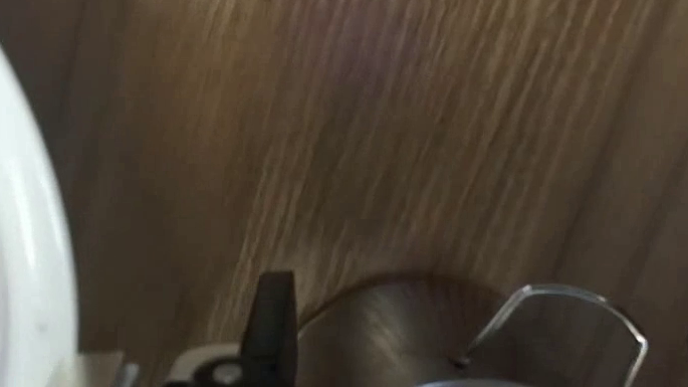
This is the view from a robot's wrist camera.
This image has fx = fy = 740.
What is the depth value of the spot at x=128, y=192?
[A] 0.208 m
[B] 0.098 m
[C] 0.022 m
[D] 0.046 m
[A]
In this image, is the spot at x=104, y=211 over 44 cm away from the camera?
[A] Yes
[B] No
[B]
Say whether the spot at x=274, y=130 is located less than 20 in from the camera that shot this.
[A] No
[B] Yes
[B]
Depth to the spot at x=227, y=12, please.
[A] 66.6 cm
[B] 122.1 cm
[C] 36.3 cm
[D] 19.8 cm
[D]
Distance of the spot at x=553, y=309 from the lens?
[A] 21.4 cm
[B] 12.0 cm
[A]
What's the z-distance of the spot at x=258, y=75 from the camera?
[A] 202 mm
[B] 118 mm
[A]
